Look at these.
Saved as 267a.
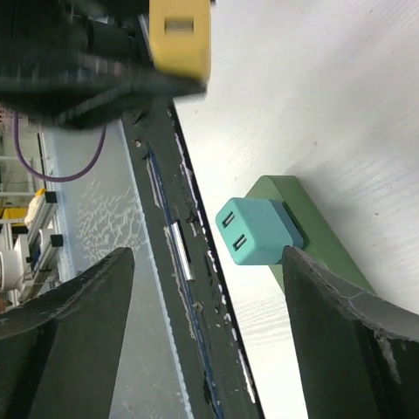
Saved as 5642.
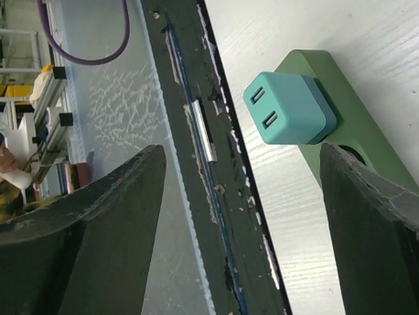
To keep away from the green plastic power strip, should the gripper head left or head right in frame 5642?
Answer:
left
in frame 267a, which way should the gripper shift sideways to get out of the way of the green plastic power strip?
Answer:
left
